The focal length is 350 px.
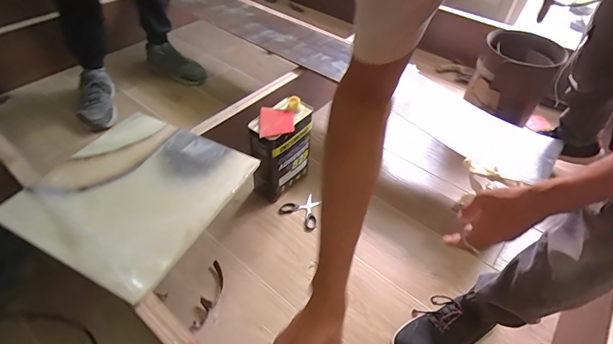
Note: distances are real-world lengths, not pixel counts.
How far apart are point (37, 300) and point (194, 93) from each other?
972mm

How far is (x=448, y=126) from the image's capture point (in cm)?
151.9

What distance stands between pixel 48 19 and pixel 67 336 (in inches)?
33.98

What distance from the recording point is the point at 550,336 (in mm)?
761

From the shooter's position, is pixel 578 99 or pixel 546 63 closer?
pixel 578 99

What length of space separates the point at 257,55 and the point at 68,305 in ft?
3.599

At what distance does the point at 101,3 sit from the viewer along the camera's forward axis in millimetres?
1037

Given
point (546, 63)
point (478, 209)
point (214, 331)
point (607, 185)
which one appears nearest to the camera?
point (607, 185)

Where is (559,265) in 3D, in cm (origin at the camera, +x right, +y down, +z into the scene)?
(34.1, 12.6, 46.7)

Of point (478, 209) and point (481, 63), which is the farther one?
point (481, 63)

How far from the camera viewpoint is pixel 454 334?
70.5 centimetres

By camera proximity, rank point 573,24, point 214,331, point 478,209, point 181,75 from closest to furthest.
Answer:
point 478,209 < point 214,331 < point 181,75 < point 573,24

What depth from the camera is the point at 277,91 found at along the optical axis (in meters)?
1.035

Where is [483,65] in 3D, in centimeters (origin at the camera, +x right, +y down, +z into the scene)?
(57.8, -34.8, 113.1)

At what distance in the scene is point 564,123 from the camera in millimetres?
954

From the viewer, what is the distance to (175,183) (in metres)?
0.741

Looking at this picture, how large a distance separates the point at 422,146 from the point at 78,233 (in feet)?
3.460

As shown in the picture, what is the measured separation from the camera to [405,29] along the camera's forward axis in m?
0.322

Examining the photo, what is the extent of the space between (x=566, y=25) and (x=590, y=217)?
2181mm

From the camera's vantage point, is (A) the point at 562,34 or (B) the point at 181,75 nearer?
(B) the point at 181,75

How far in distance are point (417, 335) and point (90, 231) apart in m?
0.673

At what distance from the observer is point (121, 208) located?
26.52 inches

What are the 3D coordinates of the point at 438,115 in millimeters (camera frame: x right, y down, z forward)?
(582, -248, 1526)
